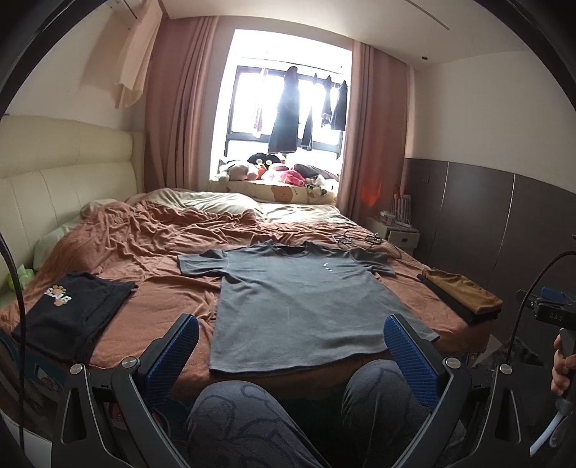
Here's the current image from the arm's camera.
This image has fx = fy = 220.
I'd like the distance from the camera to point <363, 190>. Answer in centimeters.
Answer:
~207.5 cm.
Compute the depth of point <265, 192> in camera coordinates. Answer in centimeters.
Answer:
~198.8 cm.
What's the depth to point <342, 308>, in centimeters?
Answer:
~57.9 cm.
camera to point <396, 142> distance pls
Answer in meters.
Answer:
~1.997 m.
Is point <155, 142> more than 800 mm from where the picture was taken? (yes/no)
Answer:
Yes.
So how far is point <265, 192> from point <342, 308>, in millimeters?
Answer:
~1611 mm.
